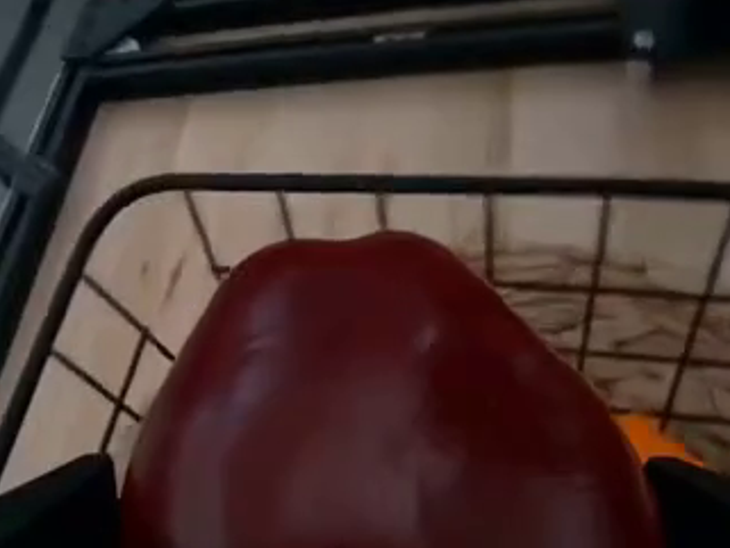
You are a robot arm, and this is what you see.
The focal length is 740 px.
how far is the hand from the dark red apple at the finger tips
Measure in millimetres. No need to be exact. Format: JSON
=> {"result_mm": 31}
